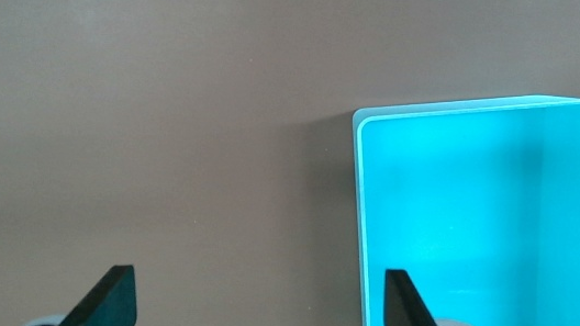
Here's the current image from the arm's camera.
**Question:** What's the sideways correction so the jaws line up with the turquoise bin near x=484, y=195, in millimeters?
**Answer:** right: 246

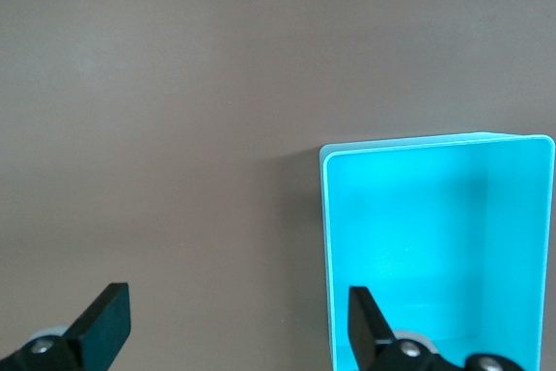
**Question:** What's the sideways correction so the jaws line up with the turquoise bin near x=436, y=221, in millimeters?
**Answer:** right: 246

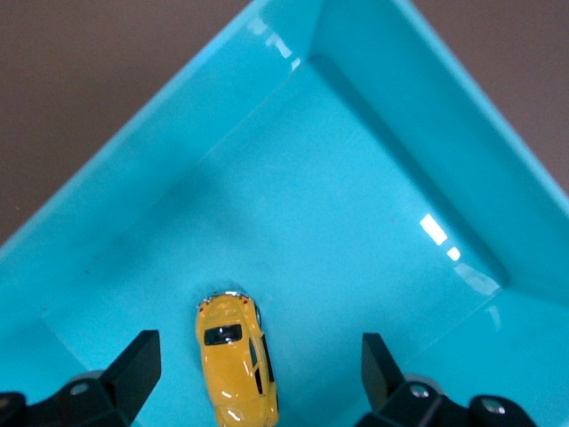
**Question:** What's the sideways correction so the jaws line up with the yellow beetle car near x=236, y=362, in millimeters?
**Answer:** left: 23

